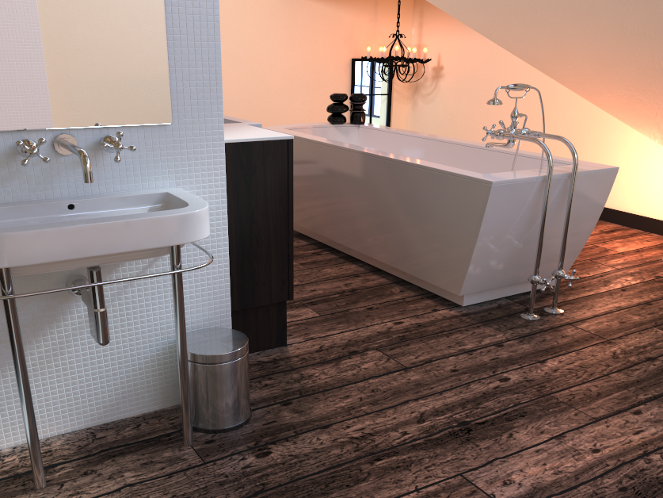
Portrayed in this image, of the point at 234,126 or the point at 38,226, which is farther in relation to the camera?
the point at 234,126

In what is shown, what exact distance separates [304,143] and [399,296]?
3.87 feet

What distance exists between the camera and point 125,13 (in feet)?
6.30

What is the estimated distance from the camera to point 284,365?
2.68 meters

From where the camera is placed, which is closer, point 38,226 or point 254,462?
point 38,226

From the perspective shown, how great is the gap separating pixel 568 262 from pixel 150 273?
2181 millimetres

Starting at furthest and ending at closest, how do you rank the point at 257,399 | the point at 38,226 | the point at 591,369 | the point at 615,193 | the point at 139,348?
the point at 615,193, the point at 591,369, the point at 257,399, the point at 139,348, the point at 38,226

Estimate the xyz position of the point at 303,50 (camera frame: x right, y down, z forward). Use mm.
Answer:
(-237, -1695, 6084)

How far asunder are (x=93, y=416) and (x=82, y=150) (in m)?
0.91

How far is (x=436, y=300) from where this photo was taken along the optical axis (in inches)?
134

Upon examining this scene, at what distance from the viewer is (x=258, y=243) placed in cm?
263

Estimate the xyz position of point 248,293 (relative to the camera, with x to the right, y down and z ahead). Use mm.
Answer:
(-317, 168, 2671)

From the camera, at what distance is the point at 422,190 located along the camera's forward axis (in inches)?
128

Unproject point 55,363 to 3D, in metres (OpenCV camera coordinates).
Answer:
(-0.83, 0.34, 2.10)

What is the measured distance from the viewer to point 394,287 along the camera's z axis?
3.57m

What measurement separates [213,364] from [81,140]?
745 mm

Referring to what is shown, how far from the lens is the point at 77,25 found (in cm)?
186

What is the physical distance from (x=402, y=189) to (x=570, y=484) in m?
1.72

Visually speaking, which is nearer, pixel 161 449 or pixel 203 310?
pixel 161 449

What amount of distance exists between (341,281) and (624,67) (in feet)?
6.09

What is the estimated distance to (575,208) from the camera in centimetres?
324

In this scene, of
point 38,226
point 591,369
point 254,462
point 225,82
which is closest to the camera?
point 38,226

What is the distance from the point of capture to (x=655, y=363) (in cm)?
274
